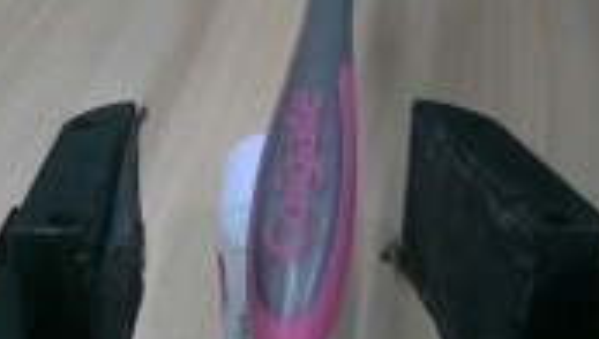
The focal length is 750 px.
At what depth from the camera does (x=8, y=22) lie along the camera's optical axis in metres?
0.228

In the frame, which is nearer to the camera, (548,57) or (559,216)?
(559,216)

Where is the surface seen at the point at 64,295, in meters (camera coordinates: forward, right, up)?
(0.072, -0.023, -0.012)

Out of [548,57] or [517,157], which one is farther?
[548,57]

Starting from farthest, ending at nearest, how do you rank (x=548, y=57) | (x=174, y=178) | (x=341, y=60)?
(x=548, y=57), (x=174, y=178), (x=341, y=60)

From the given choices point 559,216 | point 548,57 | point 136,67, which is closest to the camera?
point 559,216

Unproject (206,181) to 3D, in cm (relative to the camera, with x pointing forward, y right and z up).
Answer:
(20.0, -2.5, -0.3)

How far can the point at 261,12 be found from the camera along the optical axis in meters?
0.242

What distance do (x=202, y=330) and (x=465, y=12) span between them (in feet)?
0.462

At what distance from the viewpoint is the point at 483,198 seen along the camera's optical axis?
0.271 ft

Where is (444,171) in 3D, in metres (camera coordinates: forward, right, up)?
(0.092, 0.017, 0.000)

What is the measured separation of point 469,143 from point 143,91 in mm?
144

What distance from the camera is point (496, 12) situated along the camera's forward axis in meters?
0.254

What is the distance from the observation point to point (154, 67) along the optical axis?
0.223 m

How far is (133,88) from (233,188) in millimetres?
71

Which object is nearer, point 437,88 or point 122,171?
point 122,171

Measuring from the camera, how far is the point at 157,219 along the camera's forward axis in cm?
19.1

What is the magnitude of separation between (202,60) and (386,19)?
6.3 cm

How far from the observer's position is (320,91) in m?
0.108

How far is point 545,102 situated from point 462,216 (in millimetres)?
155

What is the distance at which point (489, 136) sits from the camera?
0.091 meters

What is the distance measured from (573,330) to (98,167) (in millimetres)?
52

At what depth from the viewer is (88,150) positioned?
0.087 m
